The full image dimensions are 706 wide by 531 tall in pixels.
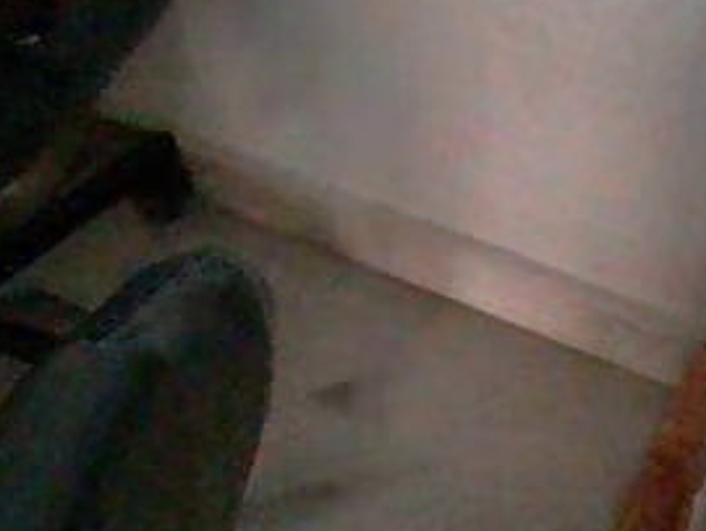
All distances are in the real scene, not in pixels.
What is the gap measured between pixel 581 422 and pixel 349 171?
1.092ft

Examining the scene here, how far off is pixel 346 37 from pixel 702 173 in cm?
32.9

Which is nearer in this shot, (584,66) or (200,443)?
(200,443)

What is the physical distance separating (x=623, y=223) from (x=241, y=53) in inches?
15.47

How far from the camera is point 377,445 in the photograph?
948 mm

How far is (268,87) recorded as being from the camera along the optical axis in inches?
40.60

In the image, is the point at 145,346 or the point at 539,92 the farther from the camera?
the point at 539,92

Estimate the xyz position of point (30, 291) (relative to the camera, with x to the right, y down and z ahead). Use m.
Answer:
(-0.319, 0.026, 1.097)

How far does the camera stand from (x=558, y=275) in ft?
3.274

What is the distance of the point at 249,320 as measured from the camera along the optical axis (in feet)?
0.332

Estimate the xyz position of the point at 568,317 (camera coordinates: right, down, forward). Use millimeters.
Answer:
(208, 51, 1008)

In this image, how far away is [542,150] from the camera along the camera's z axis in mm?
906

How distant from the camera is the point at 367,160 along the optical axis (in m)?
1.029

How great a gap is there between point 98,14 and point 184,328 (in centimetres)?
60.3

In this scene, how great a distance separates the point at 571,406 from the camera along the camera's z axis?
0.965 m

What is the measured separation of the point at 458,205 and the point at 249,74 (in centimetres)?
23.7

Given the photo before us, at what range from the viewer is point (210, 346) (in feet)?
0.291

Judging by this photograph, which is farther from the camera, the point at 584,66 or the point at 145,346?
the point at 584,66

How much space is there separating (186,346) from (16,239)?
3.381 ft

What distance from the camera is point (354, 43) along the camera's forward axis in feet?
3.063

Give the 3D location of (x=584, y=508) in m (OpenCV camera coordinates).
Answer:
(0.198, 0.209, 0.893)
